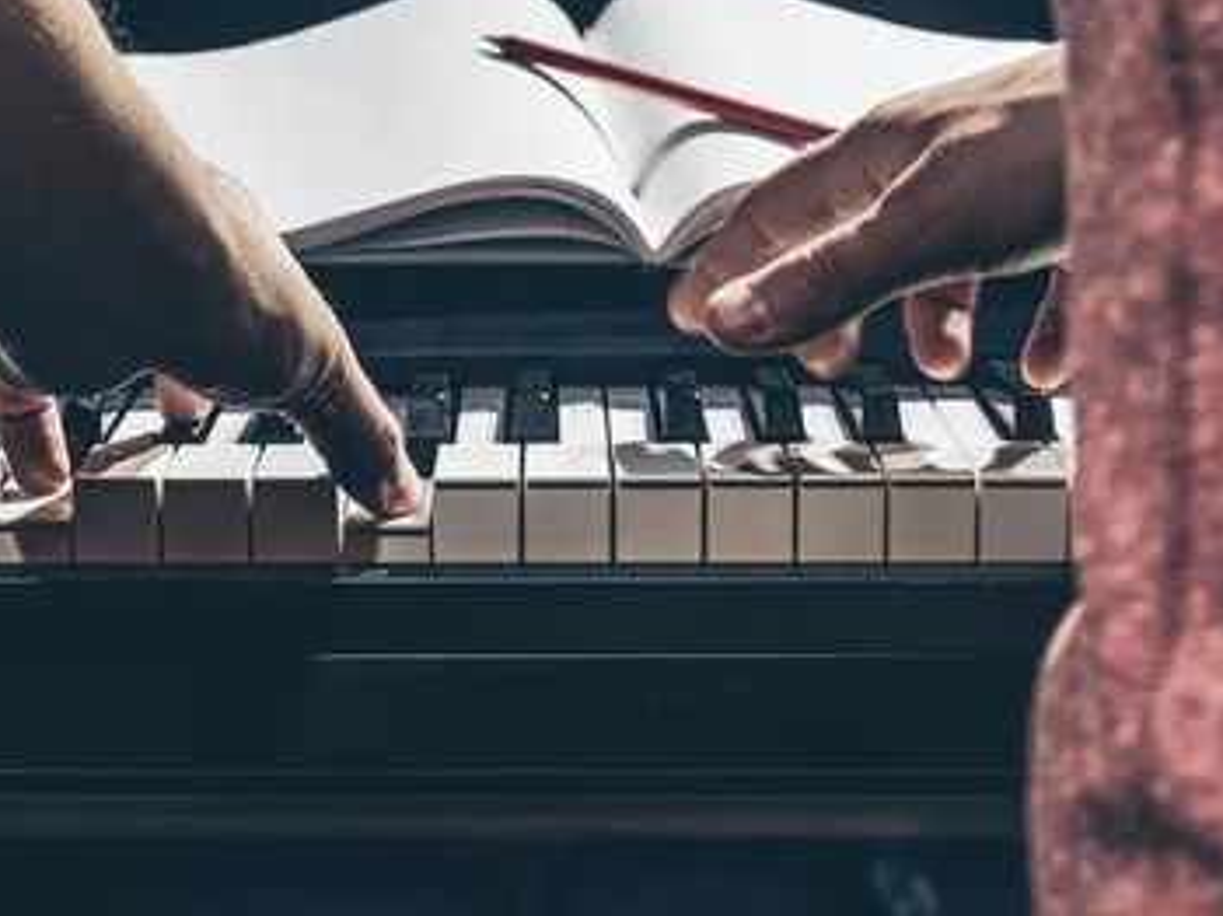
Question: What distance separates the red pencil seen at (662, 89) from the camera? I need it in centimeters. Return JSON.
Answer: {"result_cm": 100}

